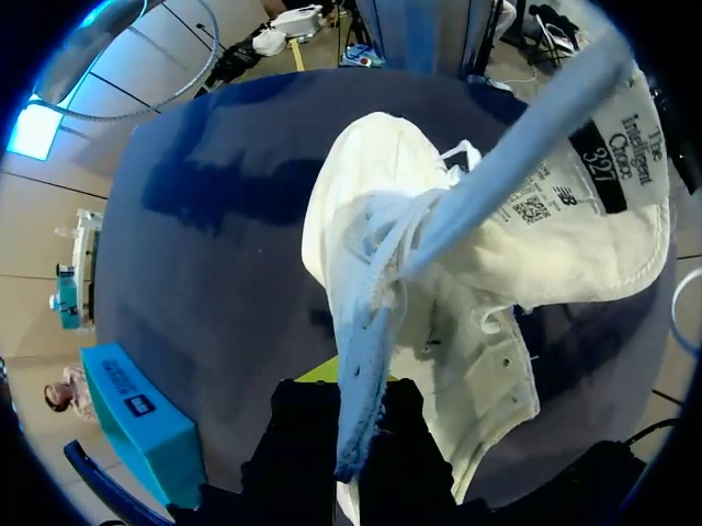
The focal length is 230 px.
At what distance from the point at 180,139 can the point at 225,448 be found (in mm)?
602

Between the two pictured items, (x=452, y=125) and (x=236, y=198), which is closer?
(x=452, y=125)

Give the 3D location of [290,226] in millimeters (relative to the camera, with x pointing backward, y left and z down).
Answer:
(-259, 68, -49)

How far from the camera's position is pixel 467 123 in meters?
0.220

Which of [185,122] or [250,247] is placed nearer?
[250,247]

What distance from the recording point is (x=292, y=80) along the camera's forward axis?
278 mm

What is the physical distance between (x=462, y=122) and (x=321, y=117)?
18.2 cm

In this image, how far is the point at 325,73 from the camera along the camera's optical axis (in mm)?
266

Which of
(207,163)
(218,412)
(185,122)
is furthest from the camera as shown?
(185,122)

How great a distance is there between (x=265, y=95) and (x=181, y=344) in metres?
0.432

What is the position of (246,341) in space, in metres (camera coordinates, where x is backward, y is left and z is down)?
(-0.265, 0.130, 0.093)

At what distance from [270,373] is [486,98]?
469 mm

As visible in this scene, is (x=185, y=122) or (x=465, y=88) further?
(x=185, y=122)

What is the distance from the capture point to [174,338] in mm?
298

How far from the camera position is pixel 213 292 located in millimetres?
280

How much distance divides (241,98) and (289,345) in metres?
0.416

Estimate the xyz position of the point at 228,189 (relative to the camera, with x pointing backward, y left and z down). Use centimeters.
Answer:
(-28.4, 17.0, -11.3)

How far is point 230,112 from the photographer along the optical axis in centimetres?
30.1

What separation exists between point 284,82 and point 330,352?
409mm

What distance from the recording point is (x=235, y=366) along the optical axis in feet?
0.877

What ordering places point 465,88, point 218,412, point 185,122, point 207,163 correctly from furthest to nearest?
point 185,122 → point 207,163 → point 218,412 → point 465,88

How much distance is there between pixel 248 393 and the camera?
26.1 cm

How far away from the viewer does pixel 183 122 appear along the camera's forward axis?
0.336 meters
